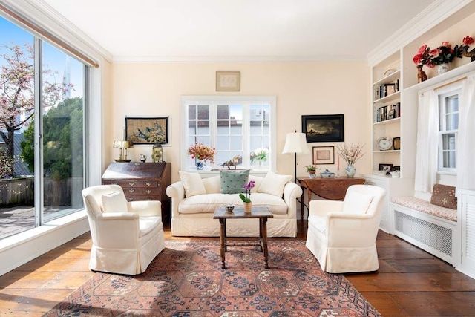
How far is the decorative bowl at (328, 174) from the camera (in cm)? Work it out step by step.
Endpoints: (320, 173), (334, 173)
Physical size ≈ 24.6 cm
Size in the image = 334 - 320 = 14 px
Focal length ≈ 250 px
Distance = focal length × physical size / size in the image = 250 × 24.6 / 14 = 439.3 cm
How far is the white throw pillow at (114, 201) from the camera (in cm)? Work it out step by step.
Endpoints: (101, 202), (127, 202)
Physical size ≈ 27.4 cm
Size in the image = 127 - 101 = 26 px
Distance = focal length × physical size / size in the image = 250 × 27.4 / 26 = 263.5 cm
